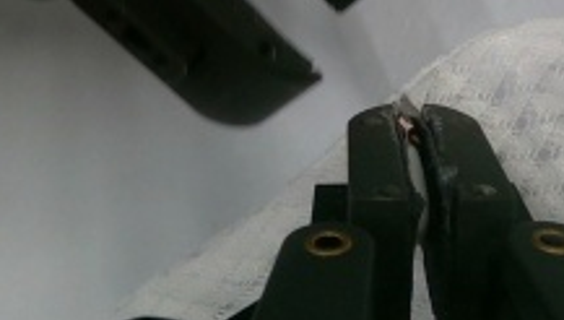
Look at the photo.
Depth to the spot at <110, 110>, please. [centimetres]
19.4 cm
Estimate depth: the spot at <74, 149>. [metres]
0.192 m
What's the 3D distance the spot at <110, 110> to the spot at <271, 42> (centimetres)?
10.6 cm
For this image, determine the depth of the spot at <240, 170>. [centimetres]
16.6 cm
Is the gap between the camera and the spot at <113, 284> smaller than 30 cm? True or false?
true
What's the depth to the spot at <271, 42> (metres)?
0.103 m
